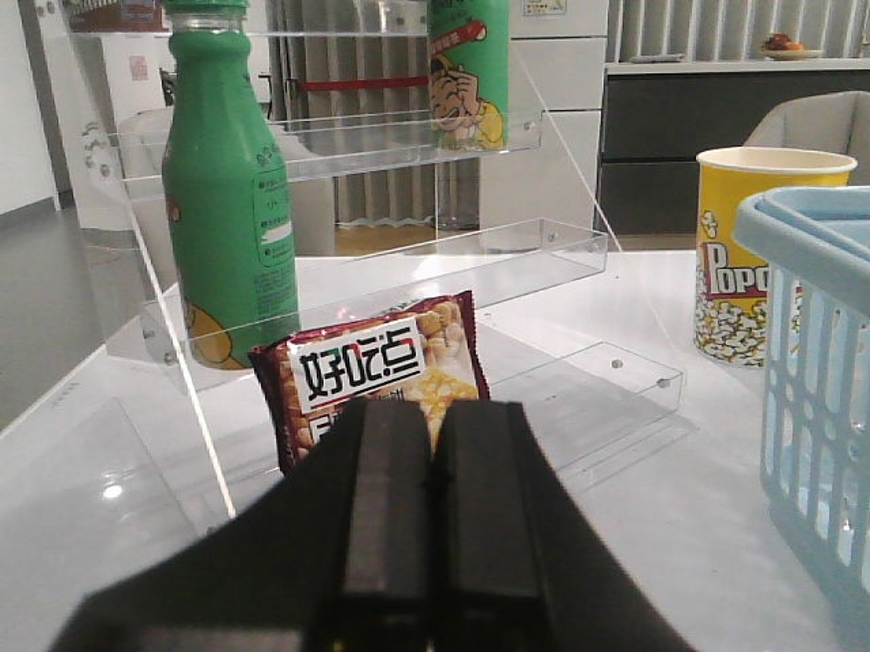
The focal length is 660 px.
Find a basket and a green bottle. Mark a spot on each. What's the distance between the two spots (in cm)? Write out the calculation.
Basket: pixel (816, 341), depth ≈ 32.8 cm
Green bottle: pixel (233, 204), depth ≈ 35.1 cm
Difference in the image plane ≈ 30.0 cm
Depth difference = 35.1 − 32.8 = 2.3 cm
Total distance = √(difference in the image plane² + depth difference²) = √(30.0² + 2.3²) = 30.1 cm
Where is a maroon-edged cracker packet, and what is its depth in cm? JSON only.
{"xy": [374, 374], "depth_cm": 37.2}
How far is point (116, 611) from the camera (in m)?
0.061
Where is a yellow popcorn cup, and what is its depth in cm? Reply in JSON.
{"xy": [755, 250], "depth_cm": 33.6}
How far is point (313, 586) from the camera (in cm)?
6.8
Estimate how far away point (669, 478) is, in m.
0.443
